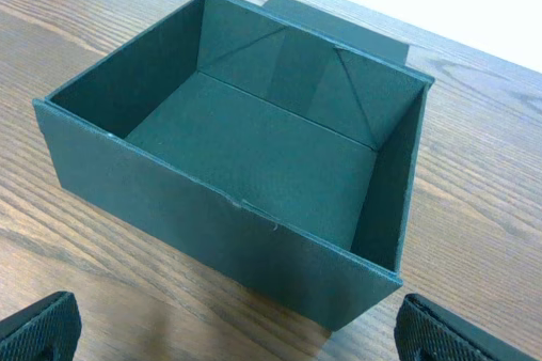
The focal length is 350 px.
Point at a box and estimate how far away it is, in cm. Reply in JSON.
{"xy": [234, 134], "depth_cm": 30.3}
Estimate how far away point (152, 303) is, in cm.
20.6
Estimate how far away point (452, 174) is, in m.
0.323
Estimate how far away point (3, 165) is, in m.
0.246
